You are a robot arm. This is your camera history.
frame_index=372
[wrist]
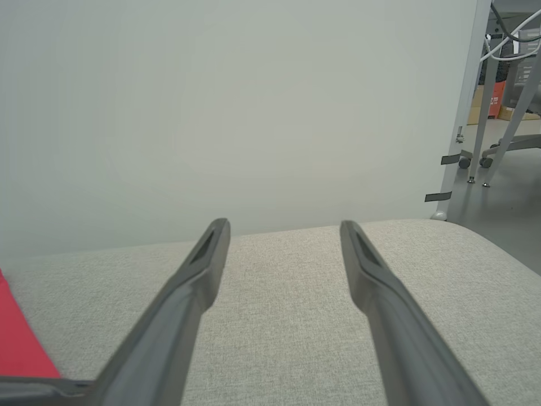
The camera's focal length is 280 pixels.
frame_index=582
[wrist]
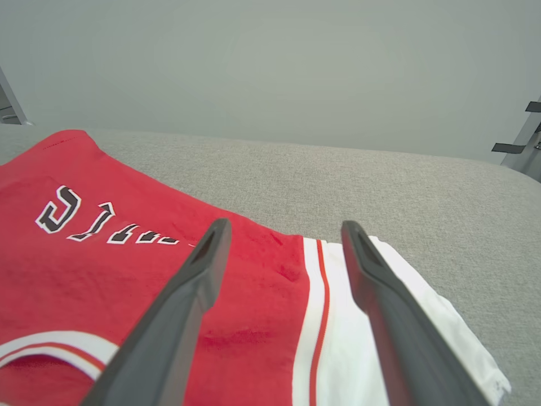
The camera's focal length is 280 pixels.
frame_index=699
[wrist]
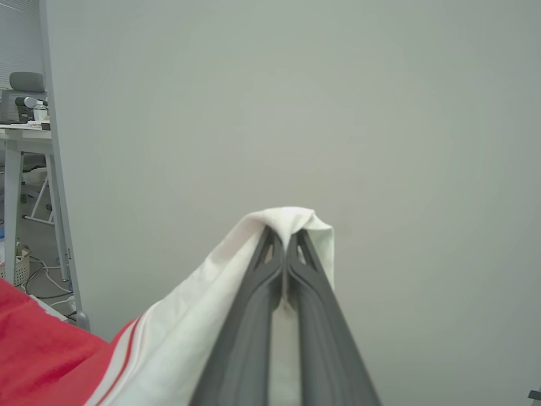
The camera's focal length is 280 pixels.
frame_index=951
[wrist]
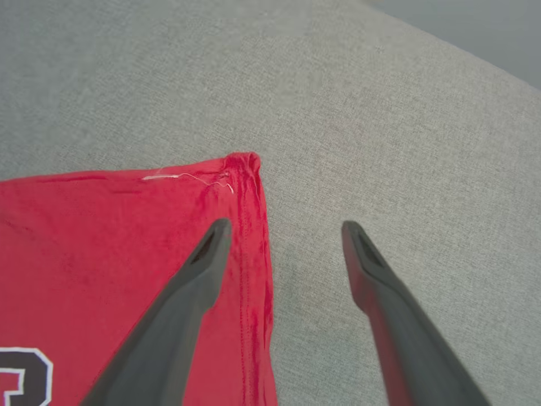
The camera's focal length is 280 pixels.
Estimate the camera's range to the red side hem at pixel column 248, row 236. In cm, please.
20.9 centimetres
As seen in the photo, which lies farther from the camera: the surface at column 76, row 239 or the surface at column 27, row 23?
The surface at column 27, row 23
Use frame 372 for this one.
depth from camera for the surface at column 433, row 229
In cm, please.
40.6 centimetres
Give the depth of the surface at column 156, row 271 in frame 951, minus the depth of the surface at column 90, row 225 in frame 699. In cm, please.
-55.5 centimetres
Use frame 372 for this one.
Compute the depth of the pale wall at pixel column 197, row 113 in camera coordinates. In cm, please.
55.2 centimetres
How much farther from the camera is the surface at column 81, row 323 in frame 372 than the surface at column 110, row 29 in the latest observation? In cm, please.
3.8 centimetres
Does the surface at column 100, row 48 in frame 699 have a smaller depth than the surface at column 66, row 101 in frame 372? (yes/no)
No
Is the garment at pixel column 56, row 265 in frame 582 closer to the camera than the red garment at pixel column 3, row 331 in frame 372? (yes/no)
Yes
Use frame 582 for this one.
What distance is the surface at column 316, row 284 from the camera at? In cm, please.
17.8 centimetres
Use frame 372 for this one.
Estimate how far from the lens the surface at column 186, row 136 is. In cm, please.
57.1 centimetres
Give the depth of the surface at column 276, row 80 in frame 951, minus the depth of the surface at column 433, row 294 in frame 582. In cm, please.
4.9 centimetres
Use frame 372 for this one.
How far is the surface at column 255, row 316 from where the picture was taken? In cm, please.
26.9 centimetres
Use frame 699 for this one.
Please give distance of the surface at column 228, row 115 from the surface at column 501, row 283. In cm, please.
59.5 centimetres
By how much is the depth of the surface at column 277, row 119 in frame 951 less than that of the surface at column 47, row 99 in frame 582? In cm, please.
43.6 centimetres
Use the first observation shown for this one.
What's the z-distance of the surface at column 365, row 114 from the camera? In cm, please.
56.6 centimetres
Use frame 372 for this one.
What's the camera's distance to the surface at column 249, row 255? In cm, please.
37.4 centimetres
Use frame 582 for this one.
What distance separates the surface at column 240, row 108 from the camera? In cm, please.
60.5 centimetres
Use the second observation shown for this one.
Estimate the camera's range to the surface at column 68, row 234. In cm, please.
20.5 centimetres
